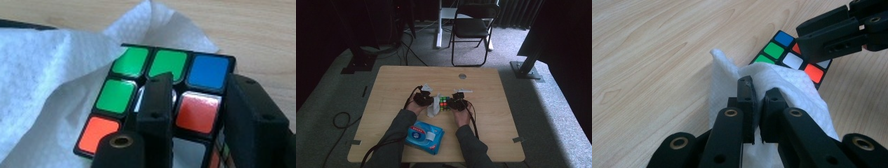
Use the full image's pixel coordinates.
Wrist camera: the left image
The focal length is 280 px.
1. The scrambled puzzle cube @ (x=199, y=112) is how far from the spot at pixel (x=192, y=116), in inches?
0.1 inches
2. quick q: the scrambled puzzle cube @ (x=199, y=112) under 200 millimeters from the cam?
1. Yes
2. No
1
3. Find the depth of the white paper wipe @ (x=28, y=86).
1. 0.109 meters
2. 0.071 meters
1
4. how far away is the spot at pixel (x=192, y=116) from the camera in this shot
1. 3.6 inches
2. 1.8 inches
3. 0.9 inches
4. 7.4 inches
1
